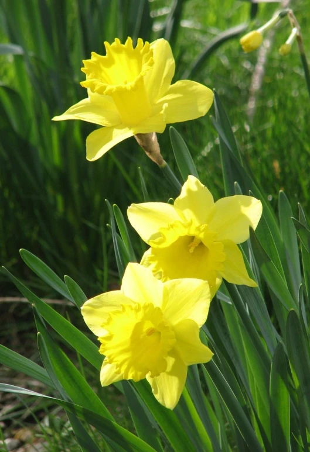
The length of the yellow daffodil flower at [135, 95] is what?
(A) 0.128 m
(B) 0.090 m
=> B
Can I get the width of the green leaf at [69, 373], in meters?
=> 0.015 m
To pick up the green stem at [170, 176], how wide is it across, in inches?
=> 0.2 in
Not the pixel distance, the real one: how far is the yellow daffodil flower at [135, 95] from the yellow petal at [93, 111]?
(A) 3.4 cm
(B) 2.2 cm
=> A
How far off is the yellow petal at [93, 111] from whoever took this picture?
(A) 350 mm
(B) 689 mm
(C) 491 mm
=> C
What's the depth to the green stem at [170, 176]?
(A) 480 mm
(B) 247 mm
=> A
